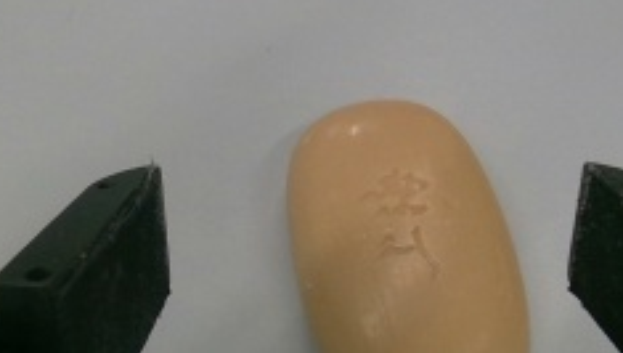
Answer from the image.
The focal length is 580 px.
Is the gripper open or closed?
Open

I'd like the distance from the camera to the surface at x=430, y=120. Roughly is fine.
Approx. 168 mm

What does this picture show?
A smooth, rounded tan-orange object that looks like a bar of soap, with marks pressed into its top, lies on a plain pale surface between two dark gripper fingers.

Is it the surface at x=351, y=9 or the surface at x=216, y=301 that's closer to the camera?
The surface at x=216, y=301

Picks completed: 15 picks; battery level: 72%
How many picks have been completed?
15 picks

